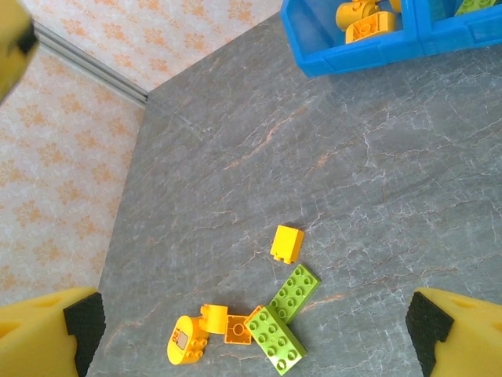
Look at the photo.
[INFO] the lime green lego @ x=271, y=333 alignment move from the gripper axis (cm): right 1.8, down 21.5
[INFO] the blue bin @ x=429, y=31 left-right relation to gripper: right
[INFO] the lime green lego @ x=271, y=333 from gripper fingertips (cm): 26.7
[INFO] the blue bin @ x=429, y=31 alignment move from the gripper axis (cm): right 17.3, up 7.9
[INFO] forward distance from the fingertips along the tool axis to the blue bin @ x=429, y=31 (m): 0.269
